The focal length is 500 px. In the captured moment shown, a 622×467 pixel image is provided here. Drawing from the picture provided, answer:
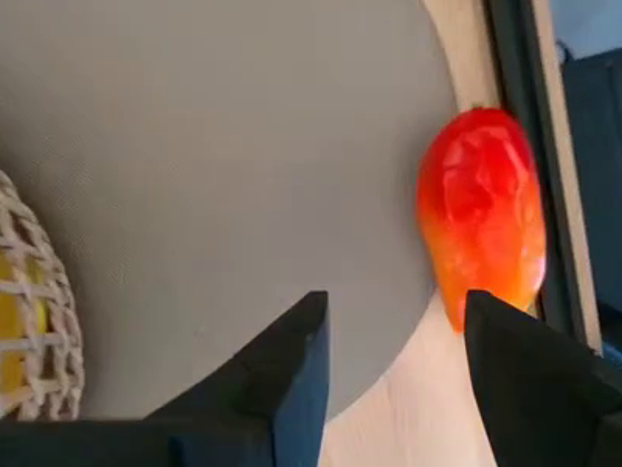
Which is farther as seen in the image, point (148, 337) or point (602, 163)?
point (602, 163)

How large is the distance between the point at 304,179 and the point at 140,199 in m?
0.092

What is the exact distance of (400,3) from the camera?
26.8cm

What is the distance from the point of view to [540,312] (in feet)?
0.959

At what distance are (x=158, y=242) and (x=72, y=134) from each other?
0.074 meters

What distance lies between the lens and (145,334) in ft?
0.964

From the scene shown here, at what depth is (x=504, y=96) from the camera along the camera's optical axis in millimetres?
275

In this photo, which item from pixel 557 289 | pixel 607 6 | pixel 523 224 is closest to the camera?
pixel 523 224

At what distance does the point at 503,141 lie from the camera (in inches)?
9.21

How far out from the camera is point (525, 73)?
26.7 cm

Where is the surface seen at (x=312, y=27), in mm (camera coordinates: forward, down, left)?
(270, -111, -1)

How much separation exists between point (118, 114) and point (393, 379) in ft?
0.715

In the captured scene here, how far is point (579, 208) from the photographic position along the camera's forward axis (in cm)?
28.6

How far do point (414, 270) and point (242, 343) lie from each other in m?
0.110

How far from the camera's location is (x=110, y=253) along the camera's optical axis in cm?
28.7

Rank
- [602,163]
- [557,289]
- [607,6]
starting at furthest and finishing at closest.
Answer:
[607,6], [602,163], [557,289]

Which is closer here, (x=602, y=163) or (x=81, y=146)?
(x=81, y=146)

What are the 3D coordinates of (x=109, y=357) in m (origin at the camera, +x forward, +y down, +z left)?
(0.296, 0.072, 0.117)

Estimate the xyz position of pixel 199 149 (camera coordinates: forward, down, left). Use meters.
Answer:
(0.278, -0.046, 0.061)

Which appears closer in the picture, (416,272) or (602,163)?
(416,272)

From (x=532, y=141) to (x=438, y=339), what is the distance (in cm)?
12.6

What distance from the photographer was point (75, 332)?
267 millimetres

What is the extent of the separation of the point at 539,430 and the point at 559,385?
0.010 m
